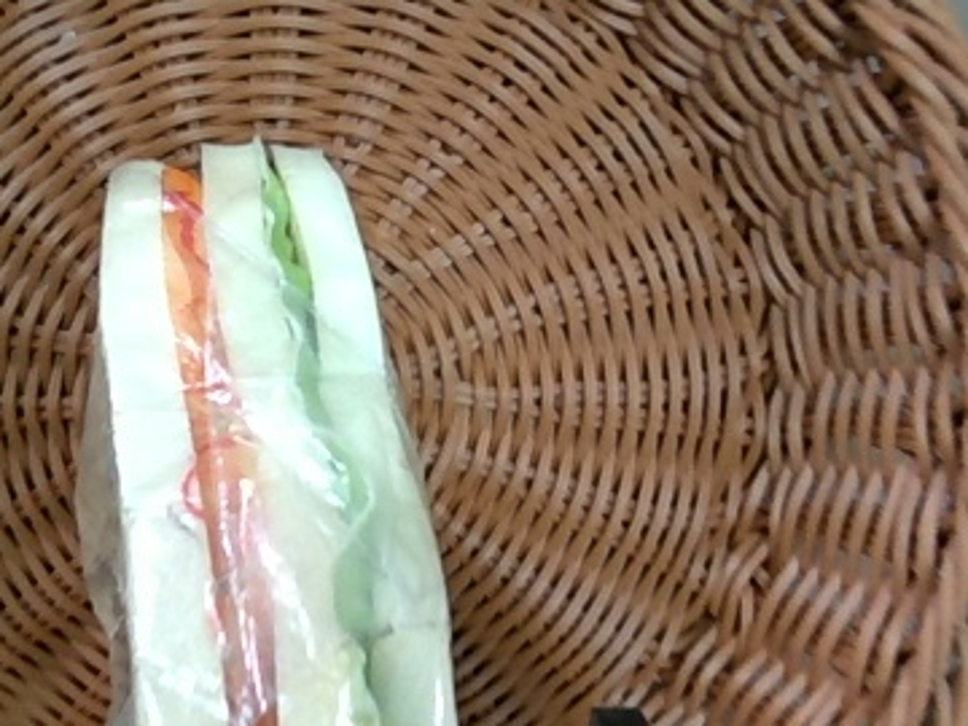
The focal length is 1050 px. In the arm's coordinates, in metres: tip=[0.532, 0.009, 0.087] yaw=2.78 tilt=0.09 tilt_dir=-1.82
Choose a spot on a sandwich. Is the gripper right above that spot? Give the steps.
Sandwich: at (264, 574)
Where the gripper would land: (275, 680)
Gap right in the image ~ -0.001 m
Gap up in the image ~ 0.019 m
Image right, in the arm's axes = (cos(yaw), sin(yaw)) = (cos(2.78), sin(2.78)) = (-0.935, 0.354)
Image up, in the arm's axes = (-sin(yaw), cos(yaw)) = (-0.354, -0.935)
Move = gap right * image right + gap up * image up = -0.001 * (-0.935, 0.354) + 0.019 * (-0.354, -0.935) = (-0.006, -0.018) m
Goal = tip + move = (0.532, 0.009) + (-0.006, -0.018) = (0.526, -0.009) m
Distance to move = sqrt((-0.006)**2 + (-0.018)**2) = 0.019 m
Lined up (within 0.02 m)? 0.019 < 0.02, so yes
